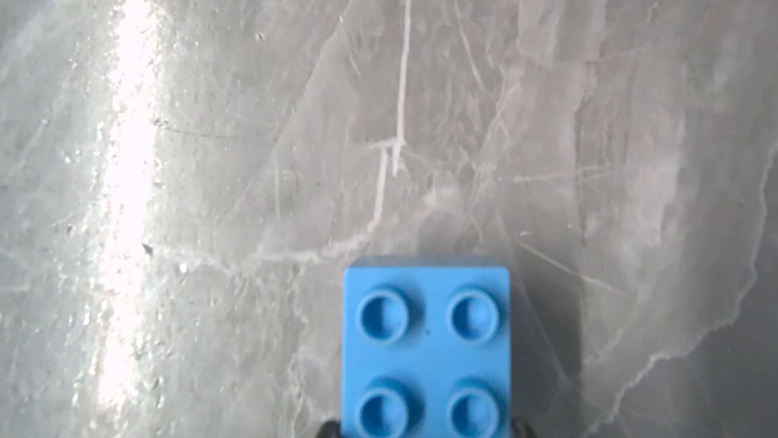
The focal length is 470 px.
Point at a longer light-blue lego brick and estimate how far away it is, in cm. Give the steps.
Pixel: (424, 316)
Opposite edges: (342, 434), (509, 434)
Size in the image = 509 - 342 = 167 px
Physical size ≈ 3.0 cm
Distance from the camera = focal length · physical size / size in the image = 470 · 3.0 / 167 = 8.4 cm
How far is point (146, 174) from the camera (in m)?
0.13
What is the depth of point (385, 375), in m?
0.08
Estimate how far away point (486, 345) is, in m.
0.08
